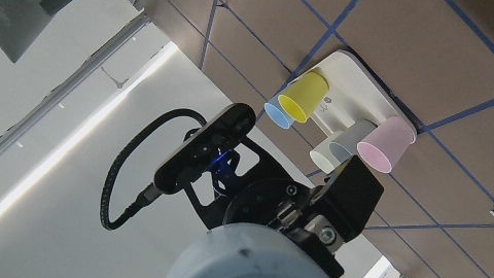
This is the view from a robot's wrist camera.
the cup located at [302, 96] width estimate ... 7cm
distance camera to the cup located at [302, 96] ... 96cm
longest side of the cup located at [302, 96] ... 10cm
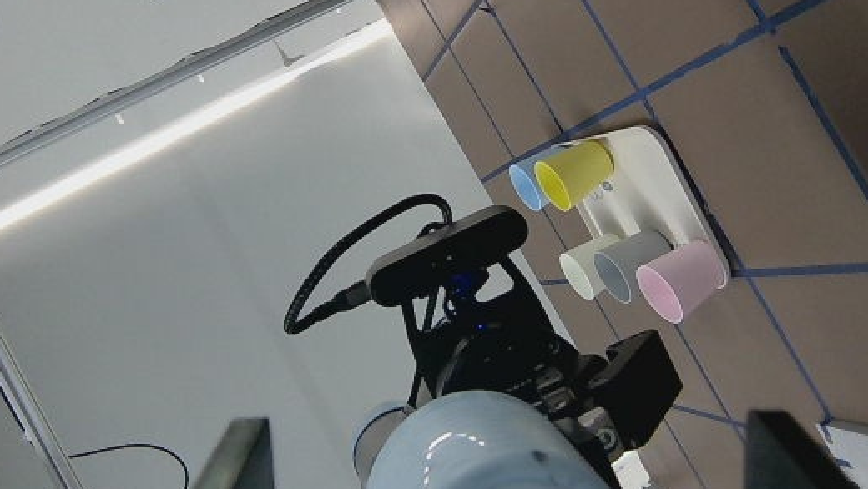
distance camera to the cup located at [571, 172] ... 102cm
